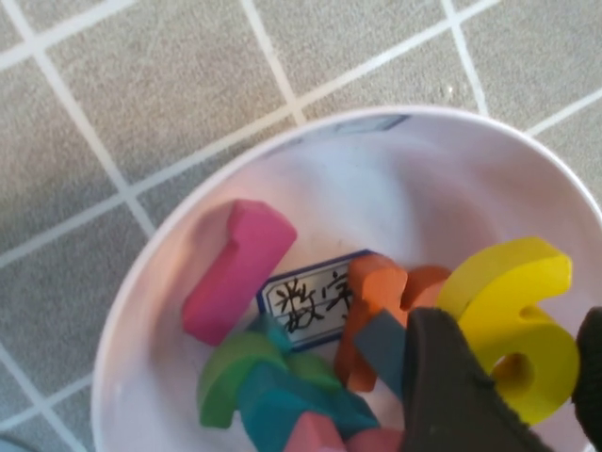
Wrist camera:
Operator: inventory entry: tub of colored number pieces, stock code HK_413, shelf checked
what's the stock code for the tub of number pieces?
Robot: HK_413
Operator: Estimate how far the pink block @ <235, 267> lies from pixel <441, 232> in the physical scene.
Robot: 61 mm
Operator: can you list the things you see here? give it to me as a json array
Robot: ["yellow number 6", "black gripper", "pale round bowl", "pink number 1", "green piece", "teal piece", "orange pieces", "label with dark writing", "grey tiled surface"]
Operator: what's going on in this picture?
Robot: a black gripper is holding a yellow number 6 over a pale round bowl of colorful pieces, which sits on a grey tiled surface.
